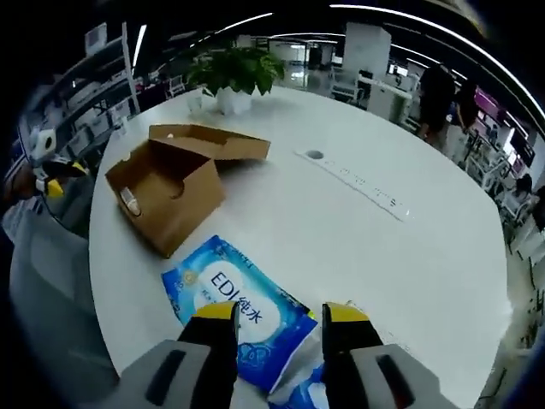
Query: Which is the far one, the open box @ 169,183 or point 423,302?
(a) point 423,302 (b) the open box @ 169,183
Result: (b) the open box @ 169,183
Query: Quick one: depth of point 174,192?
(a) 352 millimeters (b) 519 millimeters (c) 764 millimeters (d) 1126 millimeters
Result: (a) 352 millimeters
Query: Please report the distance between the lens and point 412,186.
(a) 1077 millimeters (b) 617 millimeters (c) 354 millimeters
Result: (c) 354 millimeters
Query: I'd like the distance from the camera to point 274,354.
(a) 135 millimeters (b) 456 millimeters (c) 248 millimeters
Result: (a) 135 millimeters
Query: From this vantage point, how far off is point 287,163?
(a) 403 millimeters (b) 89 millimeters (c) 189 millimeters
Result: (a) 403 millimeters
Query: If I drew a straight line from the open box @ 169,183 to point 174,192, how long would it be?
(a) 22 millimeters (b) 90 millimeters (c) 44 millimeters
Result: (c) 44 millimeters
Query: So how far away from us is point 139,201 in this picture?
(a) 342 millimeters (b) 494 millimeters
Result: (a) 342 millimeters
